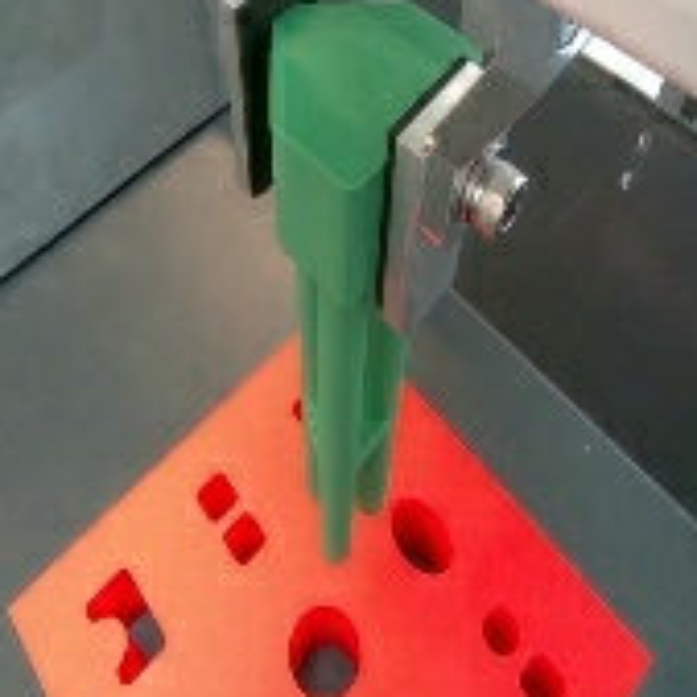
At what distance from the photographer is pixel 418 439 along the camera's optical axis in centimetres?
36.9

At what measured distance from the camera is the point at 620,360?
0.40 metres

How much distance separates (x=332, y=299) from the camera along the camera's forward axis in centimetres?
13.8

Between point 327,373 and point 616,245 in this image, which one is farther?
point 616,245

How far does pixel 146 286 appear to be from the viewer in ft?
1.58

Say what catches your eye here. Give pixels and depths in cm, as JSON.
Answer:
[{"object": "peg", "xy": [340, 323], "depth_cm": 14.5}]

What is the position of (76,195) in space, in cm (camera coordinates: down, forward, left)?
(-9.3, 50.8, 22.1)

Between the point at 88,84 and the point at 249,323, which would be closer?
the point at 249,323

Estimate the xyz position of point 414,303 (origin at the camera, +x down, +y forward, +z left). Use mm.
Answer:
(-7, 137, -14)

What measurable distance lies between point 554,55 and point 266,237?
0.42m

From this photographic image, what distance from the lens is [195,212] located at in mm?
516

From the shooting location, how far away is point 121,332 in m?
0.46

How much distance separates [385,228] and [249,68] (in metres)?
0.04

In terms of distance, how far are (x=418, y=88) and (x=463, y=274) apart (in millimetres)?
350

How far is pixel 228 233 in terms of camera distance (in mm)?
506

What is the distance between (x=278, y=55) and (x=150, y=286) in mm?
375

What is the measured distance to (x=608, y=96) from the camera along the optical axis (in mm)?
333
